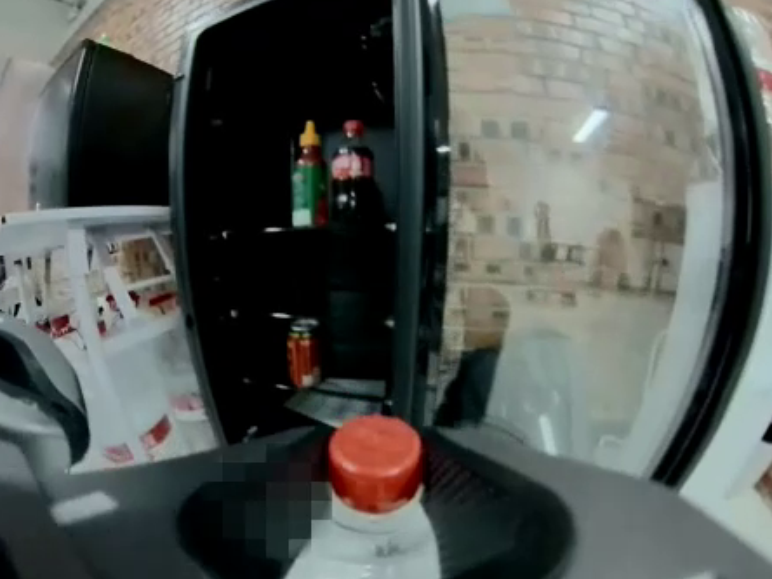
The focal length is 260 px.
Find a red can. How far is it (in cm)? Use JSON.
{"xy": [303, 355], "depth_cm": 43.7}
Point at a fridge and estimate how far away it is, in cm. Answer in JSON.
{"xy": [200, 254], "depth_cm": 37.1}
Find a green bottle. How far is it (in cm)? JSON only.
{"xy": [310, 181], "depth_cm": 37.5}
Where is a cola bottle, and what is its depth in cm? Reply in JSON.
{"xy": [350, 171], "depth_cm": 34.2}
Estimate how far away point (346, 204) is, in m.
0.36
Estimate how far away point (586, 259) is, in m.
0.56
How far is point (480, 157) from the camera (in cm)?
56.2
